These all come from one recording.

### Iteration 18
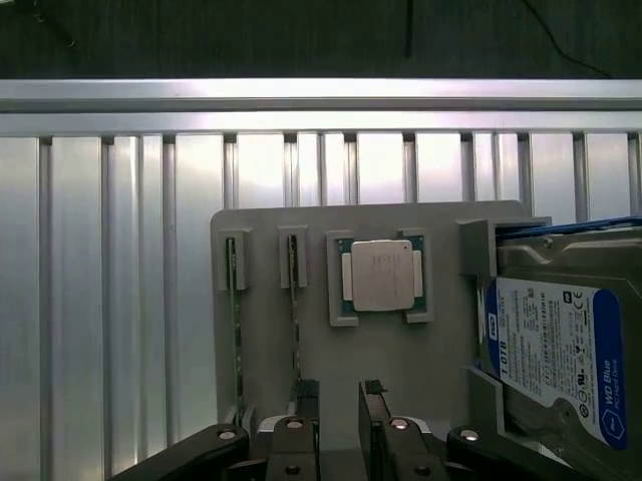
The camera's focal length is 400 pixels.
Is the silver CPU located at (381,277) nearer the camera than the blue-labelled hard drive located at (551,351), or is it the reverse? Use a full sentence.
Of the silver CPU located at (381,277) and the blue-labelled hard drive located at (551,351), nearest the camera position is the blue-labelled hard drive.
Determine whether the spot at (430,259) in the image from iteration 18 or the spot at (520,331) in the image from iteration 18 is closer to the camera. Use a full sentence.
Of the spot at (430,259) in the image from iteration 18 and the spot at (520,331) in the image from iteration 18, the shallower in depth is the spot at (520,331) in the image from iteration 18.

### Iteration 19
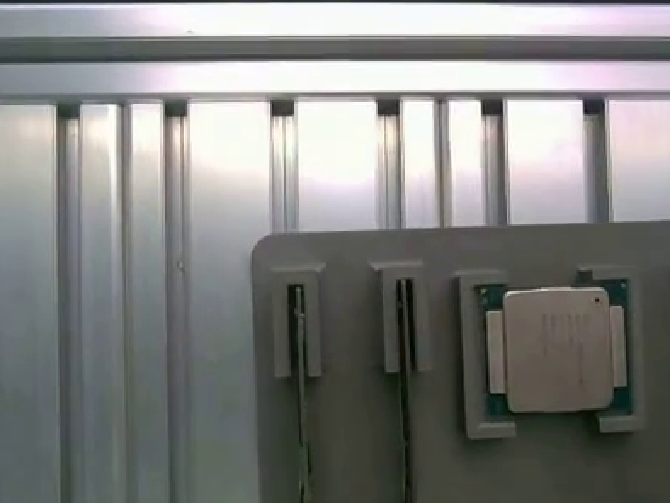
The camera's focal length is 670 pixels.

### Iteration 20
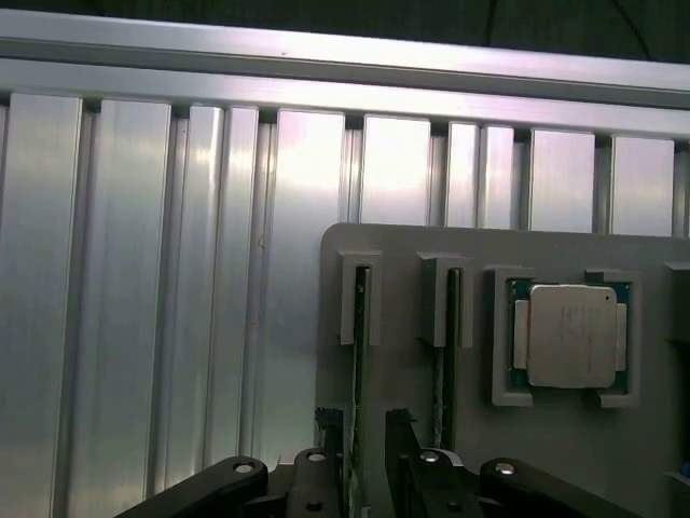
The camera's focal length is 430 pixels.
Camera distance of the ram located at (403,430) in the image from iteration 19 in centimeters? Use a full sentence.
The ram located at (403,430) in the image from iteration 19 has a depth from the camera of 22.7cm.
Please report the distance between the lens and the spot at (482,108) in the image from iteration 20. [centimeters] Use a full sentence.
The distance from the camera to the spot at (482,108) in the image from iteration 20 is 20.0cm.
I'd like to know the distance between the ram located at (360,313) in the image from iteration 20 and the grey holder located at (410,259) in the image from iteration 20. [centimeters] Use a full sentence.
In the real scene, the ram located at (360,313) in the image from iteration 20 and the grey holder located at (410,259) in the image from iteration 20 are separated by 3.9cm, point to point.
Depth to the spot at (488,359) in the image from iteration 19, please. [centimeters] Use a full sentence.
The picture puts the spot at (488,359) in the image from iteration 19 at a depth of 23.0cm.
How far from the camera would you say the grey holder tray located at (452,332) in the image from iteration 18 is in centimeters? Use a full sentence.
The grey holder tray located at (452,332) in the image from iteration 18 sits 25.6cm from the camera.
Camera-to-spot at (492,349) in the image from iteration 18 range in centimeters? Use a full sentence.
The spot at (492,349) in the image from iteration 18 sits 23.3cm from the camera.
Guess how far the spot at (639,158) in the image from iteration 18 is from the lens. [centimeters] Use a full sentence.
Seen from the camera, the spot at (639,158) in the image from iteration 18 lies at a depth of 27.6cm.
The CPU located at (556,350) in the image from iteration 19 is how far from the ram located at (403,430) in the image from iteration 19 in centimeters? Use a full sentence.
As the crow flies, the ram located at (403,430) in the image from iteration 19 to the CPU located at (556,350) in the image from iteration 19 is 6.0cm.
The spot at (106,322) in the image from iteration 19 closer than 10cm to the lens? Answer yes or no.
No
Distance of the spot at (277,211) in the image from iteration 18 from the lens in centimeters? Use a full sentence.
The picture puts the spot at (277,211) in the image from iteration 18 at a depth of 25.4cm.
